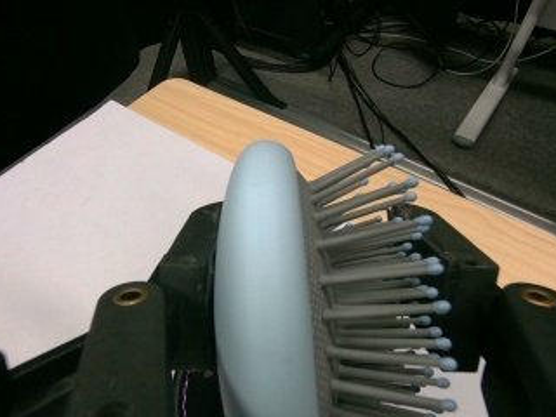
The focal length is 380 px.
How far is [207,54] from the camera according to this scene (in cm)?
141.0

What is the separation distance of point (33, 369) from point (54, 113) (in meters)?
1.339

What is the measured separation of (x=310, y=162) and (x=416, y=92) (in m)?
1.215

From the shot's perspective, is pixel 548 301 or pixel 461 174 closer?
pixel 548 301

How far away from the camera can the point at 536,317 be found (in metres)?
0.065

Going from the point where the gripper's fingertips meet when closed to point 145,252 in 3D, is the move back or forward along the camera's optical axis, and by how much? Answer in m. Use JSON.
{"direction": "forward", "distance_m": 0.207}

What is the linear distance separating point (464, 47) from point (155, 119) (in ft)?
5.208

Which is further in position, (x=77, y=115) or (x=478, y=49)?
(x=478, y=49)

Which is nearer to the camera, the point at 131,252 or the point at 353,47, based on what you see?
the point at 131,252

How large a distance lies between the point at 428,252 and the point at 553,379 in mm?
36

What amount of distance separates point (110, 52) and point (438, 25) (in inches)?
46.23

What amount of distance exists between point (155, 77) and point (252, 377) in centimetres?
134.0

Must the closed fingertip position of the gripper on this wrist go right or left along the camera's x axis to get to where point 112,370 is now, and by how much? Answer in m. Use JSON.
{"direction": "left", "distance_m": 0.032}

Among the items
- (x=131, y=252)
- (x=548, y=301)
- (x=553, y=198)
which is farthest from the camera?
(x=553, y=198)

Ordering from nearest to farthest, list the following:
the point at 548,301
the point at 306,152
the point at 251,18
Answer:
1. the point at 548,301
2. the point at 306,152
3. the point at 251,18

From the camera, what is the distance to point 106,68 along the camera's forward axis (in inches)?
50.65

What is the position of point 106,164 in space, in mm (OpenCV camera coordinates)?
(-174, -45, 384)

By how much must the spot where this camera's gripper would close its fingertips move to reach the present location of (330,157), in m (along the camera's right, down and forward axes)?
(0.049, -0.062, 0.296)

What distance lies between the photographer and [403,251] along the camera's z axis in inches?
3.53

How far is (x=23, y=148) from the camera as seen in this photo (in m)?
1.138

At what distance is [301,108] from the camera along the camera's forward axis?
4.610ft

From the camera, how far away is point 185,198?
0.354 metres

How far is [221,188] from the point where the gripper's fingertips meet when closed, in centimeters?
25.8

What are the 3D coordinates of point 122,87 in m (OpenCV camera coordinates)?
(-0.610, -0.474, 1.476)

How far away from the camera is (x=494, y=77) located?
1.381m

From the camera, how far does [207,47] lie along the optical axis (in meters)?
1.391

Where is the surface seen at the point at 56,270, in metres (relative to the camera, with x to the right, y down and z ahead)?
(-0.184, 0.051, 0.313)
